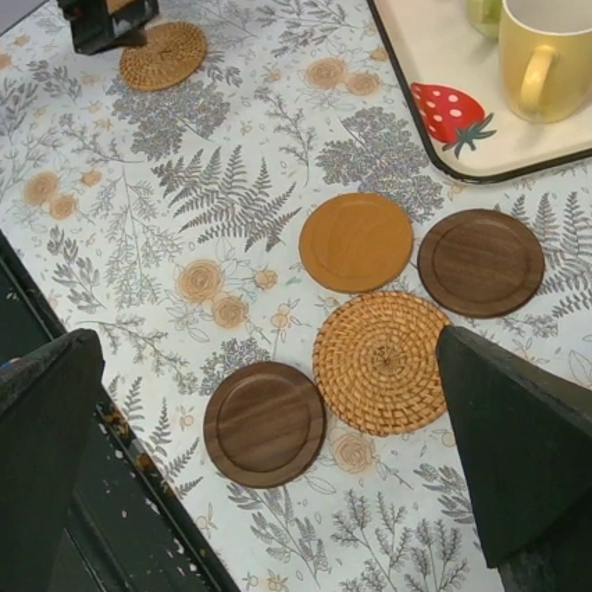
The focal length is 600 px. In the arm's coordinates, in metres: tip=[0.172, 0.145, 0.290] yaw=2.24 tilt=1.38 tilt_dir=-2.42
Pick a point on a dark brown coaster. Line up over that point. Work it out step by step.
Dark brown coaster: pixel (481, 257)
Spot straight below the gripper: (387, 494)
Error right in the picture ≈ 0.086 m
Error up in the picture ≈ 0.163 m
Picture right, in the arm's axes = (cos(yaw), sin(yaw)) = (cos(2.24), sin(2.24)) = (-0.620, 0.784)
Picture up, in the arm's axes = (-sin(yaw), cos(yaw)) = (-0.784, -0.620)
Move = error right · picture right + error up · picture up = 0.086 · (-0.620, 0.784) + 0.163 · (-0.784, -0.620) = (-0.181, -0.034) m
New position = tip + move = (0.172, 0.145) + (-0.181, -0.034) = (-0.009, 0.111) m
Length of the move = √((-0.181)² + (-0.034)²) = 0.184 m
Lined up before the move (within 0.02 m)? 0.184 ≥ 0.02, so no
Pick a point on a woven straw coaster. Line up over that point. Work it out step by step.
Woven straw coaster: pixel (375, 363)
Spot straight below the gripper: (387, 494)
Error right in the picture ≈ 0.000 m
Error up in the picture ≈ 0.088 m
Picture right, in the arm's axes = (cos(yaw), sin(yaw)) = (cos(2.24), sin(2.24)) = (-0.620, 0.784)
Picture up, in the arm's axes = (-sin(yaw), cos(yaw)) = (-0.784, -0.620)
Move = error right · picture right + error up · picture up = 0.000 · (-0.620, 0.784) + 0.088 · (-0.784, -0.620) = (-0.069, -0.055) m
New position = tip + move = (0.172, 0.145) + (-0.069, -0.055) = (0.103, 0.090) m
Length of the move = √((-0.069)² + (-0.055)²) = 0.088 m
Lined up before the move (within 0.02 m)? 0.088 ≥ 0.02, so no
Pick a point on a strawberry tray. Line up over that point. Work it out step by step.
Strawberry tray: pixel (485, 146)
Spot straight below the gripper: (387, 494)
Error right in the picture ≈ 0.105 m
Error up in the picture ≈ 0.265 m
Picture right, in the arm's axes = (cos(yaw), sin(yaw)) = (cos(2.24), sin(2.24)) = (-0.620, 0.784)
Picture up, in the arm's axes = (-sin(yaw), cos(yaw)) = (-0.784, -0.620)
Move = error right · picture right + error up · picture up = 0.105 · (-0.620, 0.784) + 0.265 · (-0.784, -0.620) = (-0.273, -0.082) m
New position = tip + move = (0.172, 0.145) + (-0.273, -0.082) = (-0.101, 0.063) m
Length of the move = √((-0.273)² + (-0.082)²) = 0.285 m
Lined up before the move (within 0.02 m)? 0.285 ≥ 0.02, so no
